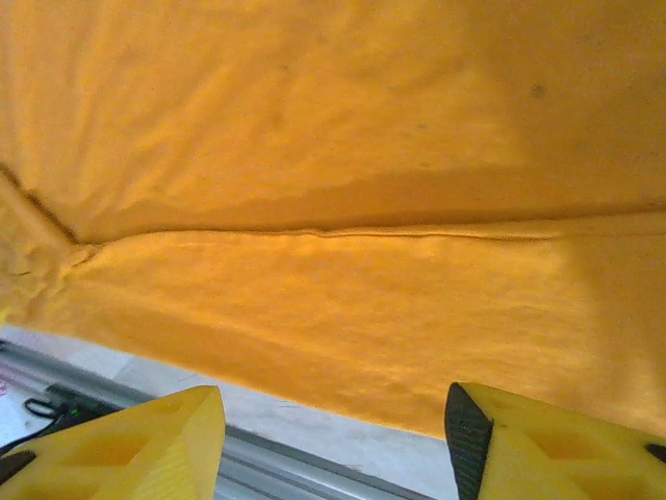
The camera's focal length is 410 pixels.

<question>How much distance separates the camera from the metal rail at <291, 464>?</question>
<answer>300 mm.</answer>
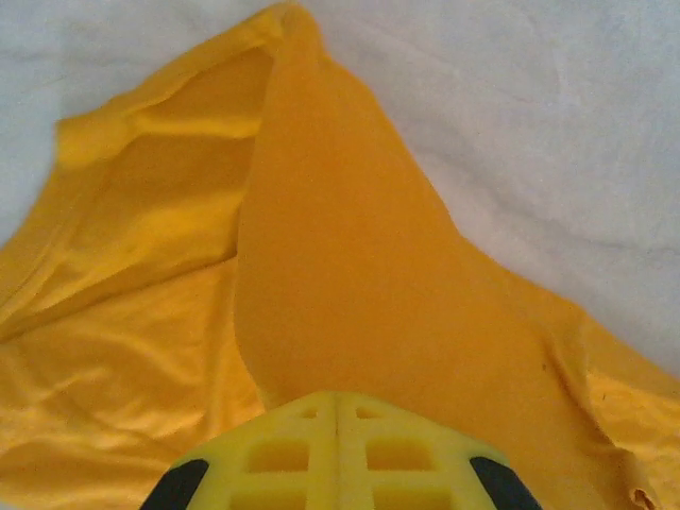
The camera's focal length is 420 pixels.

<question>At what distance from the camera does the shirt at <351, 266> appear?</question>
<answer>217 mm.</answer>
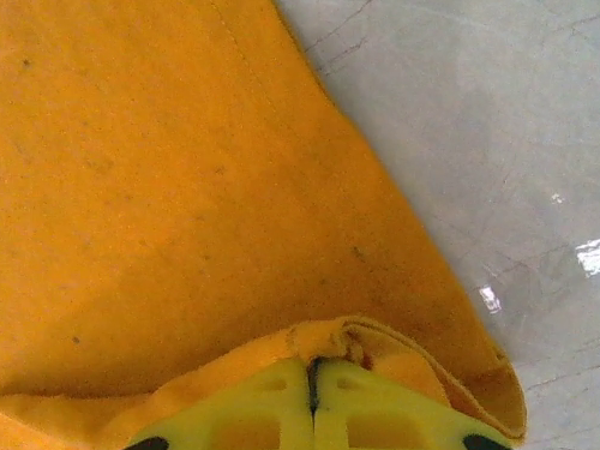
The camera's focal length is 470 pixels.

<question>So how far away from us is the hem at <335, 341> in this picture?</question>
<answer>86 mm.</answer>
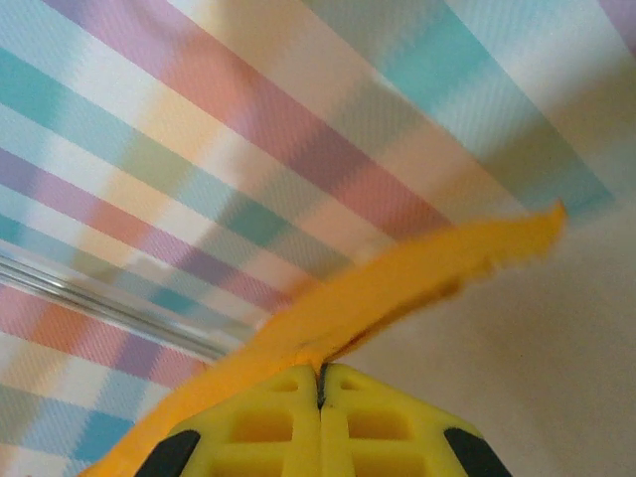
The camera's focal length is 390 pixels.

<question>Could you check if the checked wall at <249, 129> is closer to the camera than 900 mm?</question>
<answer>Yep.</answer>
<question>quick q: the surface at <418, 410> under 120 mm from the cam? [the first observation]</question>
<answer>Nope.</answer>
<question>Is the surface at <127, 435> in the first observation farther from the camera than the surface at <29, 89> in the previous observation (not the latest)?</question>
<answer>Nope.</answer>
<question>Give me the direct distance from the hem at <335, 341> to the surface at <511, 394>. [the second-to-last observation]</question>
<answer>81 mm.</answer>
